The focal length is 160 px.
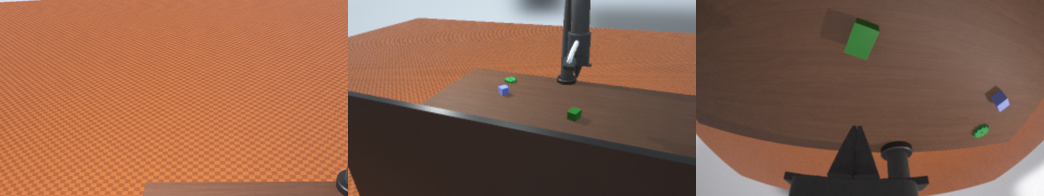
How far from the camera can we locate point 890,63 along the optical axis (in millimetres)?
246

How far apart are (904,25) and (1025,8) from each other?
243 millimetres

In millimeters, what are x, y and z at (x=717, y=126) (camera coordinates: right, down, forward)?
(-591, 110, 401)

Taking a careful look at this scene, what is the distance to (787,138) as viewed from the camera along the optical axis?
0.403 m

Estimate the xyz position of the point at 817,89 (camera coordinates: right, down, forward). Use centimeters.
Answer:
(-9.9, -1.5, 28.4)

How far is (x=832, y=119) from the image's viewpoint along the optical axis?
33.9 centimetres

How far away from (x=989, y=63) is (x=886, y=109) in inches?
9.07

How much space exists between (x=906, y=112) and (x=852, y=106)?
0.366 feet

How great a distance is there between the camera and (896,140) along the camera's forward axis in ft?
1.291

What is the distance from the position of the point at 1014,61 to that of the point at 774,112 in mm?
555

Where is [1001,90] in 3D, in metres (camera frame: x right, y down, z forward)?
(0.301, -0.016, 0.272)

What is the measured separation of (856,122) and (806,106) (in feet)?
0.375

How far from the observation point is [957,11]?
18.1cm

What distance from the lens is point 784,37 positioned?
21.2 cm

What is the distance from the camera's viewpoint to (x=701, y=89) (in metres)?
0.282

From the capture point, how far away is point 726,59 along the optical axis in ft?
0.748

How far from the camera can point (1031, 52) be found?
203mm

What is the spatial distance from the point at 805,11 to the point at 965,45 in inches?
9.96
